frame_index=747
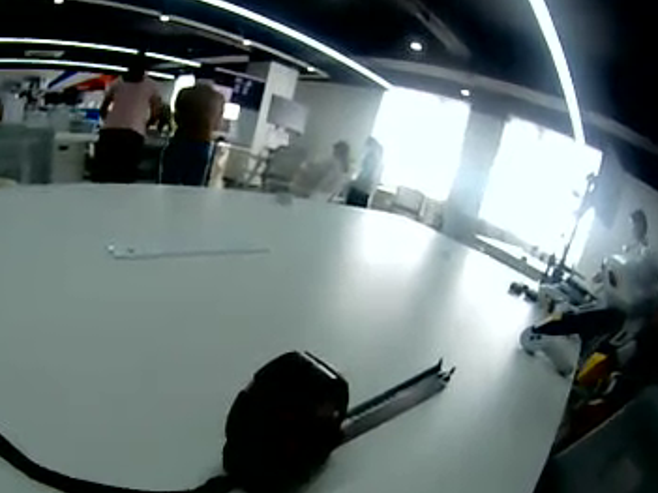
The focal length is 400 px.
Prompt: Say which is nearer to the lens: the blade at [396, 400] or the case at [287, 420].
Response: The case.

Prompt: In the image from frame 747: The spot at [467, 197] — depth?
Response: 5.07 metres.

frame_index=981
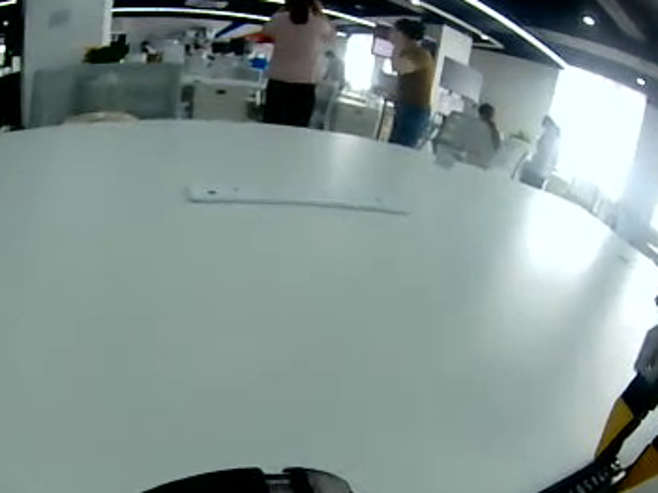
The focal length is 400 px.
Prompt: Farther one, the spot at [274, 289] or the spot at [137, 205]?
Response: The spot at [137, 205].

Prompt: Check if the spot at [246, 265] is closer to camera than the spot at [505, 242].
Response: Yes.

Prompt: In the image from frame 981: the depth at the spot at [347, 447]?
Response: 0.18 metres.

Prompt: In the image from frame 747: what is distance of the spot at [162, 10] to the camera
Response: 4.25 metres.

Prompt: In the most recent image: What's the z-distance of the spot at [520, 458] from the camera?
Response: 0.20 metres.

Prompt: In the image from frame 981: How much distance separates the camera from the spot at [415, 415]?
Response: 0.21 metres.

